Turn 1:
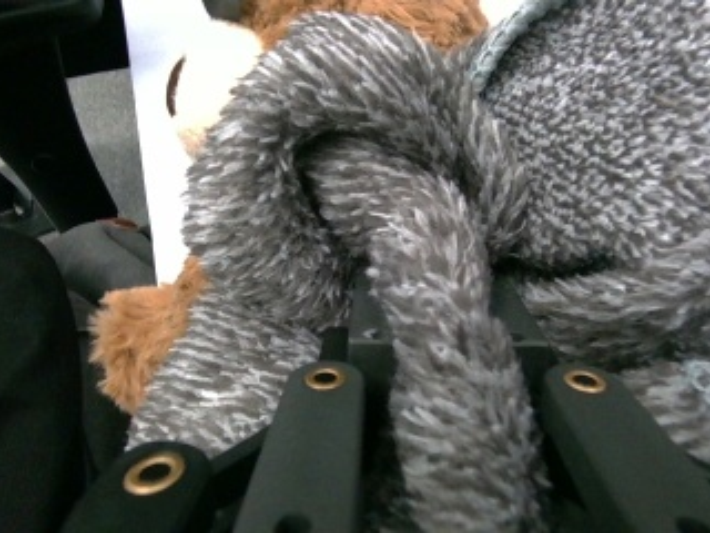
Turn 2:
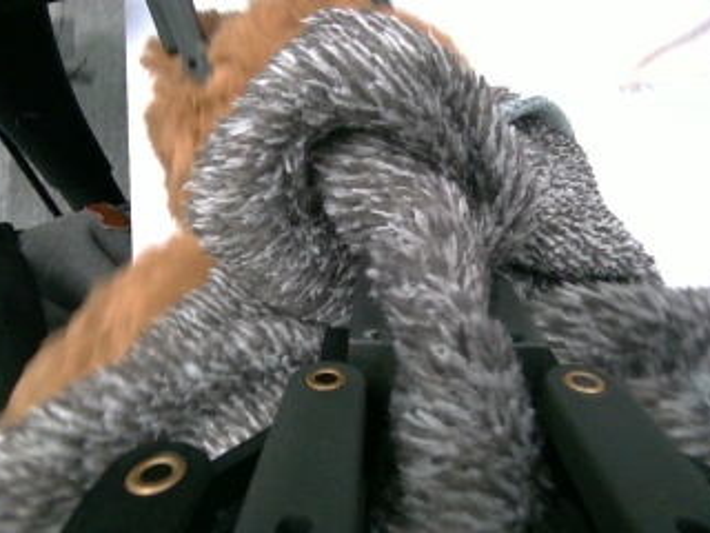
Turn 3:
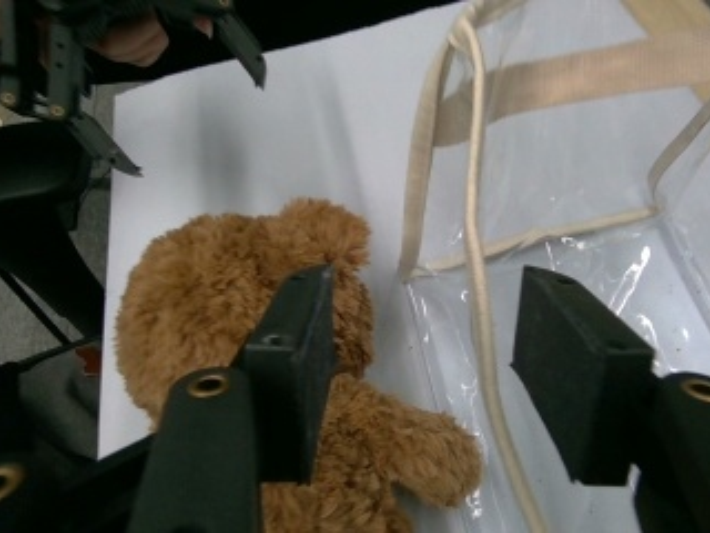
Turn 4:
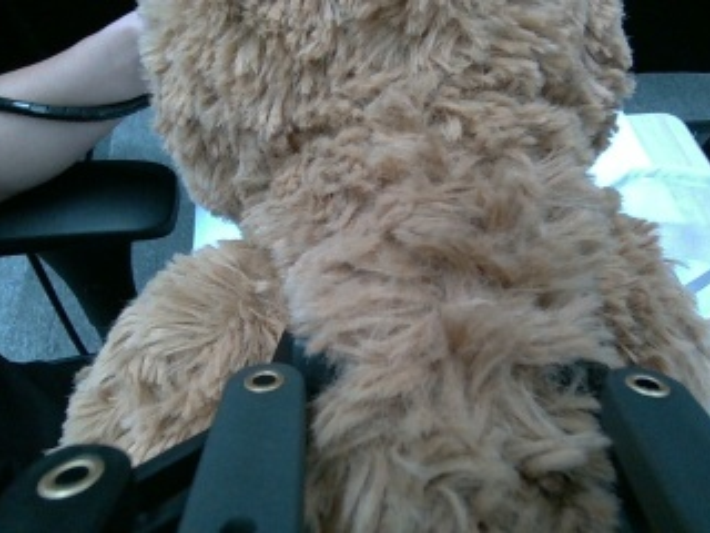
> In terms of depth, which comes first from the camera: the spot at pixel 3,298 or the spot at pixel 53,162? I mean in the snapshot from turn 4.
the spot at pixel 53,162
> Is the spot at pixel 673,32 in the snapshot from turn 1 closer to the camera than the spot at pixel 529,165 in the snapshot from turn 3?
yes
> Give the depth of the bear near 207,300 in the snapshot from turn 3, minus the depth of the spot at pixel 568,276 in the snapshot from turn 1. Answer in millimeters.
114 mm
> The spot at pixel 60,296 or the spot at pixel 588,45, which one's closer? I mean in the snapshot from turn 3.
the spot at pixel 588,45
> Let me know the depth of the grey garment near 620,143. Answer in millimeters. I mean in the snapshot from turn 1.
102 mm
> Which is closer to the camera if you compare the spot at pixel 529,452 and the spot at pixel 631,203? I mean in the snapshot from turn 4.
the spot at pixel 529,452
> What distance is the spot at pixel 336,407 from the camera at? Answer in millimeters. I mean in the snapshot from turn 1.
66 mm
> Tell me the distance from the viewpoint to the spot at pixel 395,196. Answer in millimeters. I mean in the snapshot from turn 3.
387 mm
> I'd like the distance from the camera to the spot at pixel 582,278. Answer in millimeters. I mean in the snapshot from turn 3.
328 mm
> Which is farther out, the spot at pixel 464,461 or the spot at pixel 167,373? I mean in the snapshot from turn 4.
the spot at pixel 167,373
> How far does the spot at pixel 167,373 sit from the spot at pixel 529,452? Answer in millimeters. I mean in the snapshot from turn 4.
65 mm
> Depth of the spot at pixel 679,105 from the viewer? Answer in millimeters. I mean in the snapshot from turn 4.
1568 mm
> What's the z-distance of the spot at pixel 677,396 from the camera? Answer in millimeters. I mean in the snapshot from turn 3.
63 mm
